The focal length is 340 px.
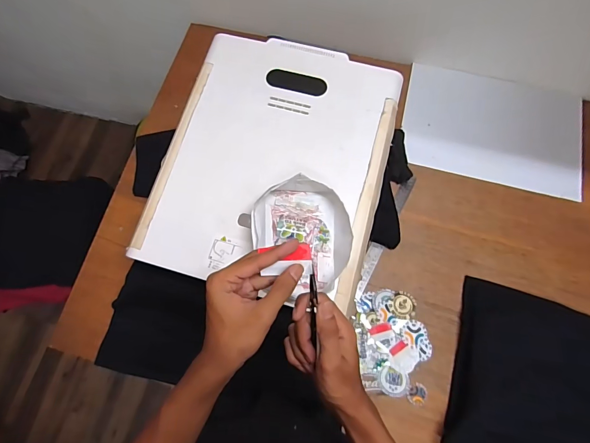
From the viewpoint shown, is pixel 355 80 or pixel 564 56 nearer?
pixel 355 80

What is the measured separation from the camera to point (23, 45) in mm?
1559

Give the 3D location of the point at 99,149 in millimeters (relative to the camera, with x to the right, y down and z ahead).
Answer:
(-1046, -388, 1732)

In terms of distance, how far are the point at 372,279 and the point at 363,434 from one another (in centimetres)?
41.4

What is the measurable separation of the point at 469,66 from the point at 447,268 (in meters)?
0.60

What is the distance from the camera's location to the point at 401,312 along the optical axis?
740 millimetres

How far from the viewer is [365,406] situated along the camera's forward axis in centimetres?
37.3

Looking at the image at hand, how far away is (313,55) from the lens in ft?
2.34

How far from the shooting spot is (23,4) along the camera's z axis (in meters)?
1.44

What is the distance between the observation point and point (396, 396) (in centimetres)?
68.9

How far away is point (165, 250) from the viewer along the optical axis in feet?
1.92

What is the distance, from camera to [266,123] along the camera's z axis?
0.66 meters

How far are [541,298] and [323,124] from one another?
596 millimetres

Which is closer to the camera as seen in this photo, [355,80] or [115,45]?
[355,80]

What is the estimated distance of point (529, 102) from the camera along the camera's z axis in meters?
0.89

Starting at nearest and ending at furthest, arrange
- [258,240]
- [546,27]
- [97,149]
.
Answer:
[258,240] → [546,27] → [97,149]

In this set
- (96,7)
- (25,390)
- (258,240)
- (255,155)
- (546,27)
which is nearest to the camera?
(258,240)

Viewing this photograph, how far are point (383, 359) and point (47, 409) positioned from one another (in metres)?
1.42

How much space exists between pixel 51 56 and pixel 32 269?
112.1cm

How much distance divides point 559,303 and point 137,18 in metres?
1.96

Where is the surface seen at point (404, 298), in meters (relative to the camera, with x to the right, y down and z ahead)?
(0.228, 0.161, 0.746)

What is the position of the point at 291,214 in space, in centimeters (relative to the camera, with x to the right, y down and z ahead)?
(-0.9, -1.3, 59.9)
